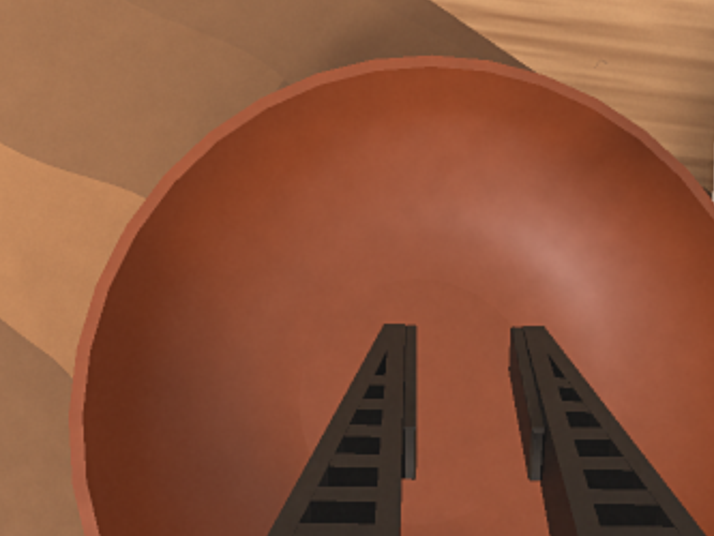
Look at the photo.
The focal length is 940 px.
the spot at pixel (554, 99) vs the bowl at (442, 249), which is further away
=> The bowl at (442, 249).
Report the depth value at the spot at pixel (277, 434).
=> Approximately 266 millimeters.
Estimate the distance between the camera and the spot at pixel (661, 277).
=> Its depth is about 256 millimeters.
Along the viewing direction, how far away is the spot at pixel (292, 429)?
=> I'd say 267 millimeters.
